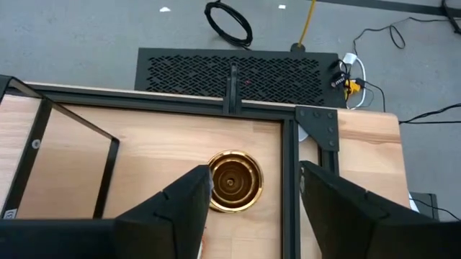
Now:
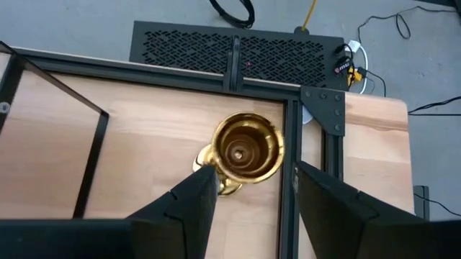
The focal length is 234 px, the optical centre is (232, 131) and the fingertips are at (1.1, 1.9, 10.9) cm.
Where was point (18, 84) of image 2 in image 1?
[46, 124]
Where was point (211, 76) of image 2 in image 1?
[212, 101]
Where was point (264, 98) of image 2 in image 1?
[262, 118]
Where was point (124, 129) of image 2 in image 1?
[134, 153]
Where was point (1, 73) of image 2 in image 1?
[33, 116]
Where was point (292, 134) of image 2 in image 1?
[289, 151]
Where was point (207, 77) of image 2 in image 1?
[208, 102]
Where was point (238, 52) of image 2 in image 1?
[235, 77]
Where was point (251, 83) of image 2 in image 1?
[249, 105]
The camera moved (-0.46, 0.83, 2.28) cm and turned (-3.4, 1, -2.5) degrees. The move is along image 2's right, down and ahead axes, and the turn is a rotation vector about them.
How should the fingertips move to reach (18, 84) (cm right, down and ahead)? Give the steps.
Same point in image 1: (46, 124)
Lens distortion: small
Without the rotation = (46, 124) rotated by (3.4, -1, 2.5) degrees = (39, 101)
Shift in x = 39 - 18 = 21 px
Pixels from centre = 39 - 232 = -193 px
Depth = (focal length × move right - pixels from centre × move ahead) / shift = (234 × (-0.46) - (-193) × 2.28) / 21 = (-107.64 - (-440.04)) / 21 = 332.4 / 21 = 15.8 cm
Right of the camera ≈ -14.6 cm
Down from the camera ≈ -3.2 cm
From the fingertips = (right, down, depth) - fingertips = (-14.6, -3.2, 15.8) - (1.1, 1.9, 10.9) = (-15.7, -5.1, 4.9) cm
Between the fingers? no
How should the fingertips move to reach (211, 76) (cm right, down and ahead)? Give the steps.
Same point in image 1: (212, 101)
Lens distortion: small
Without the rotation = (212, 101) rotated by (3.4, -1, 2.5) degrees = (209, 86)
Shift in y = 86 - 76 = 10 px
Pixels from centre = 86 - 131 = -45 px
Depth = (focal length × move down - pixels from centre × move ahead) / shift = (234 × 0.83 - (-45) × 2.28) / 10 = (194.22 - (-102.6)) / 10 = 296.82 / 10 = 29.7 cm
Right of the camera = (x - centre x) × depth / focal length = (211 - 232) × 29.7 / 234 = -2.7 cm
Down from the camera = (y - centre y) × depth / focal length = (76 - 131) × 29.7 / 234 = -7.0 cm
From the fingertips = (right, down, depth) - fingertips = (-2.7, -7.0, 29.7) - (1.1, 1.9, 10.9) = (-3.8, -8.9, 18.8) cm
Between the fingers? no
